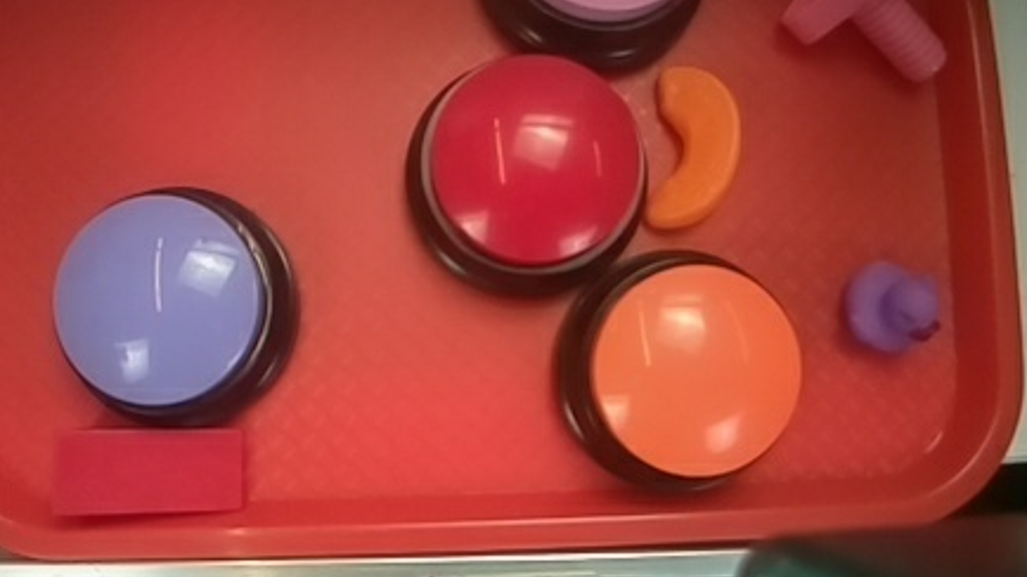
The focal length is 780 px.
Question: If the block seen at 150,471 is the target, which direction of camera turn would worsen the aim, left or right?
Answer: right

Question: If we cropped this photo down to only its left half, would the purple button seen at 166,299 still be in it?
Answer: yes

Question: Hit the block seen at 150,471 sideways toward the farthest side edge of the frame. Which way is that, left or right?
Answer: right

